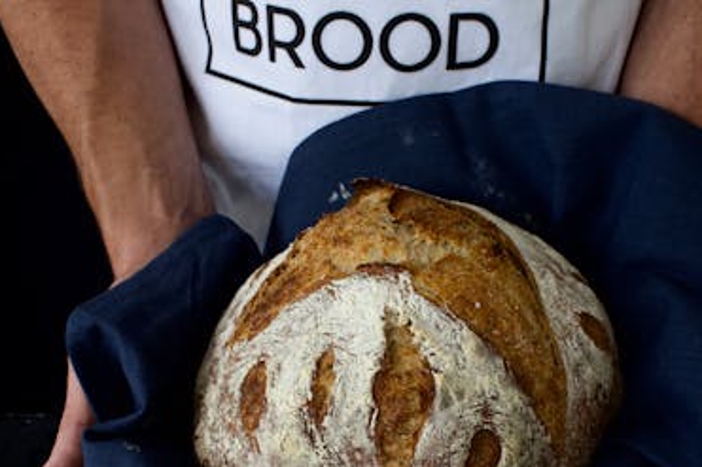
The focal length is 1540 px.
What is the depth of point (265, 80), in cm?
98.1
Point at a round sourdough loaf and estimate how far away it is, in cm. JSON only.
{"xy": [407, 386], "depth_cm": 82.7}
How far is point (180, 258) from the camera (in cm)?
93.6
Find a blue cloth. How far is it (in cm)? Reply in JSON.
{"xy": [659, 299], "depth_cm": 89.3}
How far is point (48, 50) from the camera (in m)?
1.06
